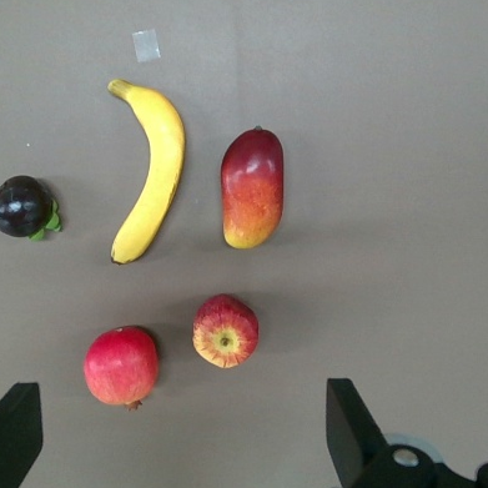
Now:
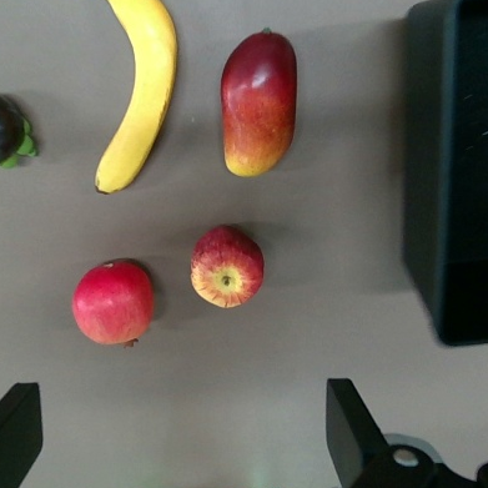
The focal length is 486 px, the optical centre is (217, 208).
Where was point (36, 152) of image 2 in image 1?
[61, 228]
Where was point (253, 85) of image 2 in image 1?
[248, 171]
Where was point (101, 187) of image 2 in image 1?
[116, 258]
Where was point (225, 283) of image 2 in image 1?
[223, 344]
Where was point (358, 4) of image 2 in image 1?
[332, 108]
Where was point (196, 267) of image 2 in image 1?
[198, 329]
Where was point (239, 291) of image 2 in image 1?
[236, 351]
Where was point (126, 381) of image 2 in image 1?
[129, 448]
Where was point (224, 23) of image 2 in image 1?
[223, 122]
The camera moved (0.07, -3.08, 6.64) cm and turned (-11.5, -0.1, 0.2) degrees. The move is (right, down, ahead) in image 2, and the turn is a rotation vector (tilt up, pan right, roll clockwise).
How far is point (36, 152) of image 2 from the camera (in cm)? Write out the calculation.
In image 1: (61, 228)
Lens distortion: small
With the camera's turn undone = (61, 228) rotated by (11.5, 0.1, -0.2) degrees = (60, 130)
Shift in x = 60 - 36 = 24 px
Pixels from centre = 60 - 217 = -157 px
Depth = (focal length × move right - pixels from centre × move ahead) / shift = (486 × 0.07 - (-157) × 6.64) / 24 = (34.02 - (-1042.48)) / 24 = 1076.5 / 24 = 44.9 cm
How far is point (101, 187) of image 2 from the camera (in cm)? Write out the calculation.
In image 1: (116, 258)
Lens distortion: small
With the camera's turn undone = (116, 258) rotated by (11.5, 0.1, -0.2) degrees = (117, 160)
Shift in y = 160 - 187 = -27 px
Pixels from centre = 160 - 208 = -48 px
Depth = (focal length × move down - pixels from centre × move ahead) / shift = (486 × (-3.08) - (-48) × 6.64) / (-27) = (-1496.88 - (-318.72)) / (-27) = -1178.16 / (-27) = 43.6 cm
